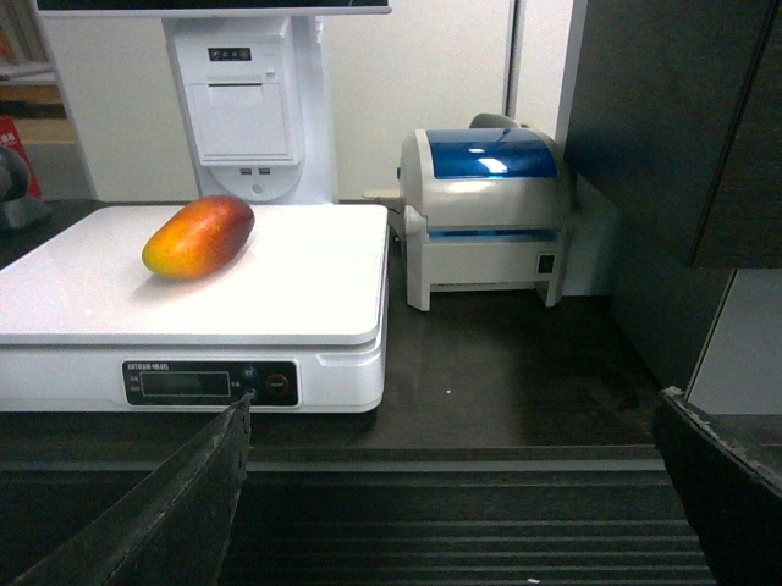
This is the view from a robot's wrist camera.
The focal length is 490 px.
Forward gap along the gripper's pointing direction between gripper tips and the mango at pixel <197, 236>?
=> around 30.3cm
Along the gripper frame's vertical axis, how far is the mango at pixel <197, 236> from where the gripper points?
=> down: 8.7cm
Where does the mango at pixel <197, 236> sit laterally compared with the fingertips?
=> left: 18.3cm
